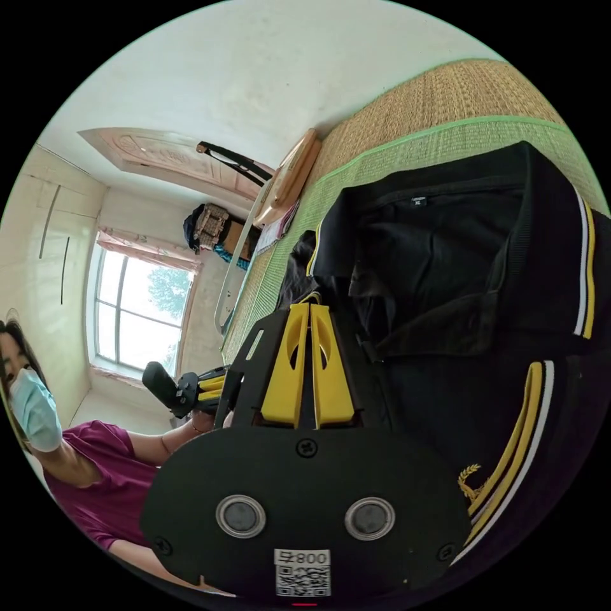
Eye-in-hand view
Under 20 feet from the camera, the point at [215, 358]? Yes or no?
yes
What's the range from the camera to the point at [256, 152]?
2.2 feet
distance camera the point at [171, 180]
4.2 feet
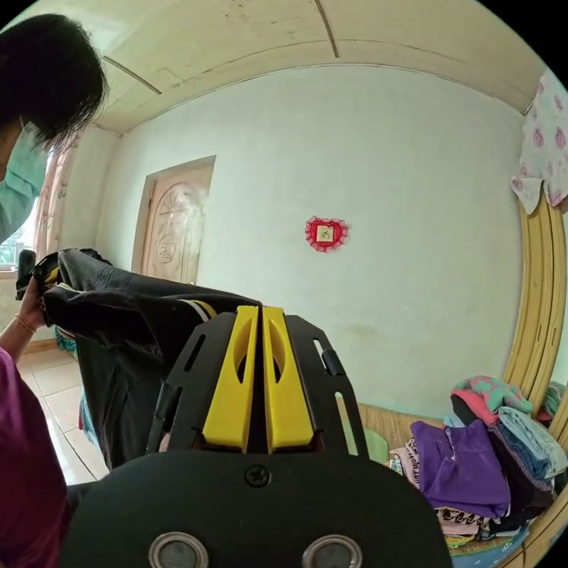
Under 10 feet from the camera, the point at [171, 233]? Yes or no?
yes
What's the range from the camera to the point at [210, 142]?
6.1 feet
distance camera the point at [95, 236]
8.1 feet
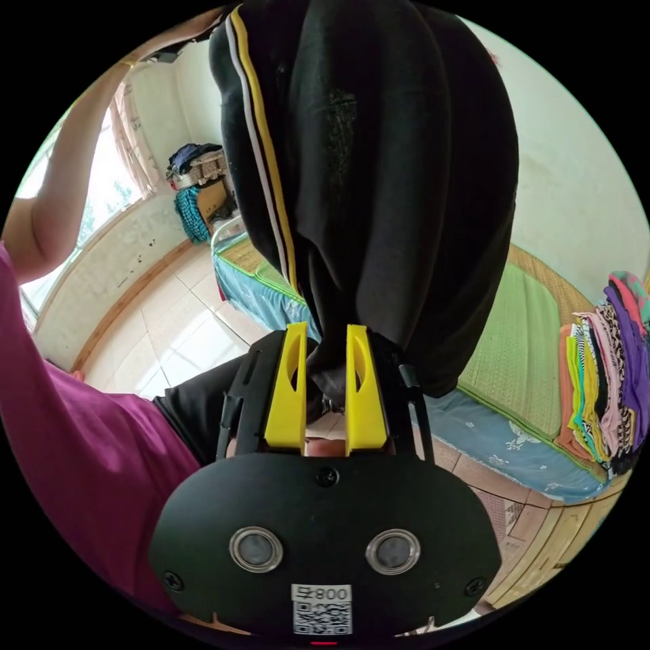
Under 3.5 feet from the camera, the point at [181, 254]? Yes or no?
no
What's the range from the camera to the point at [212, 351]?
4.3 feet
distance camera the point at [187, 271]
6.6 feet
